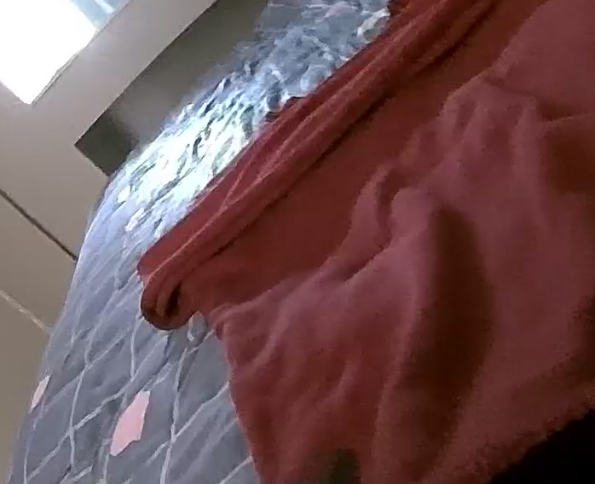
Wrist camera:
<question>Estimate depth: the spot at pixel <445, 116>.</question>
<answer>32.3 centimeters.</answer>
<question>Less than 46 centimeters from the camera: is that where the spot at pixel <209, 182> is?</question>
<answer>No.</answer>
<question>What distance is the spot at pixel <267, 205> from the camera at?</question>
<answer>41.2 centimeters.</answer>
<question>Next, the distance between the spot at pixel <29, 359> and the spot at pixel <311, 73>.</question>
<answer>157.2 centimeters.</answer>
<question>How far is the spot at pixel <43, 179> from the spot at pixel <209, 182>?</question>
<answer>155.0 centimeters.</answer>
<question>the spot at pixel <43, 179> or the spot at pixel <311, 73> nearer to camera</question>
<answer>The spot at pixel <311, 73>.</answer>
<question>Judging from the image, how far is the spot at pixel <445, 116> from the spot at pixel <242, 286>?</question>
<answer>14.7 centimeters.</answer>
